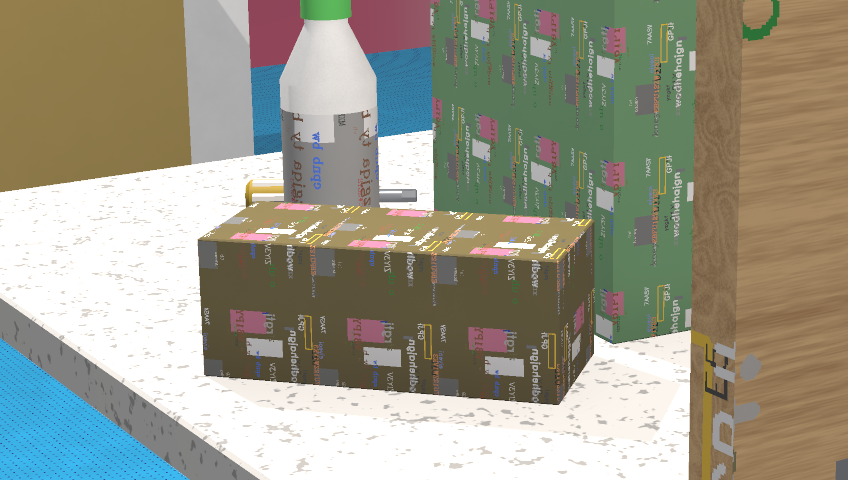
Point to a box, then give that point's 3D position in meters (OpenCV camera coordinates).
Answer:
[399,300], at (-0.012, 0.030, 0.976)

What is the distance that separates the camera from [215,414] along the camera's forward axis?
963 mm

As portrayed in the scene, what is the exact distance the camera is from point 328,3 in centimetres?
116.2

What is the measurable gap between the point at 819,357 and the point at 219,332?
0.48 metres

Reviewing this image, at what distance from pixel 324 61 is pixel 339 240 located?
203 millimetres

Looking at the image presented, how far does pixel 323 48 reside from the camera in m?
1.17

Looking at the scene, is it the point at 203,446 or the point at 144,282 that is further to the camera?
the point at 144,282

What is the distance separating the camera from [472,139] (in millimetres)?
1169

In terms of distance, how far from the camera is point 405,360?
3.226ft

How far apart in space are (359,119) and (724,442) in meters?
0.62

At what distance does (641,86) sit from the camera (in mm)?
1026

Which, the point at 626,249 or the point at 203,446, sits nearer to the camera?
the point at 203,446

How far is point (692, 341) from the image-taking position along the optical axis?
58.2cm

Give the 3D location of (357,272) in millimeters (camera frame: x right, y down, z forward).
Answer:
(-33, 16, 979)

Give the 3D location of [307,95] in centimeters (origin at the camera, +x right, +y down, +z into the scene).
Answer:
(-6.8, -8.4, 116.4)

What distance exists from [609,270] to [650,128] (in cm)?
7.7

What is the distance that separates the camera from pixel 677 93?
103.7 cm

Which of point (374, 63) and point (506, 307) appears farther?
point (374, 63)
